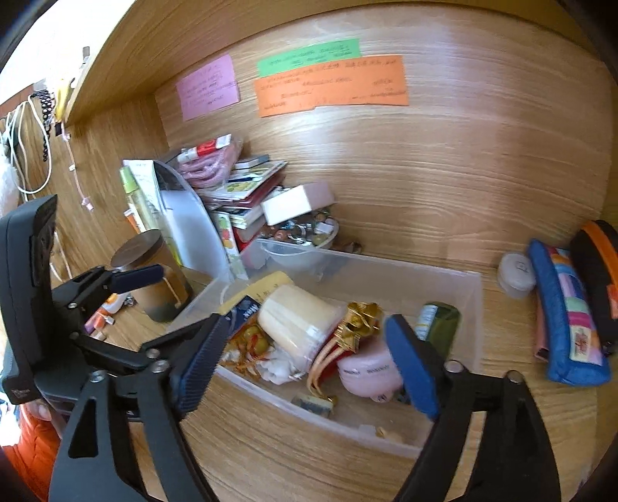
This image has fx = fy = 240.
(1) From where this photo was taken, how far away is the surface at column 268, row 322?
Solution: Roughly 19.9 cm.
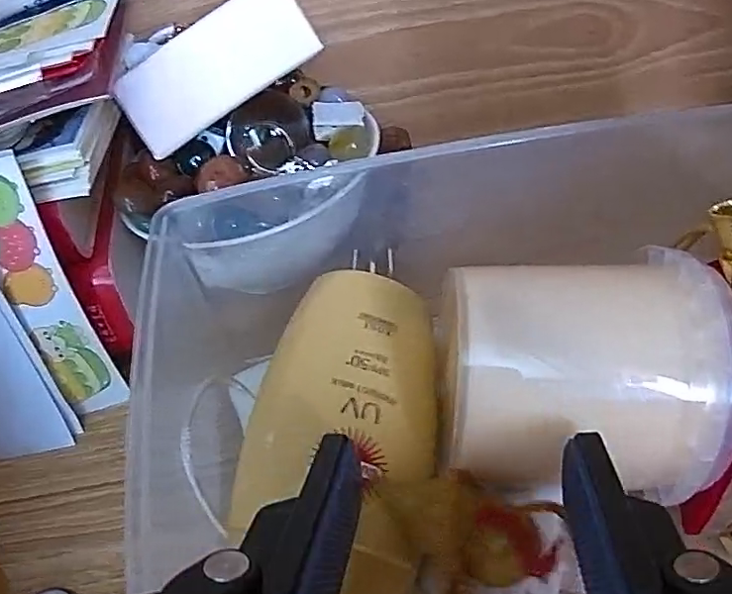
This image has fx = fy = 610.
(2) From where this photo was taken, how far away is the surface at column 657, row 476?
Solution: Roughly 12.4 cm.
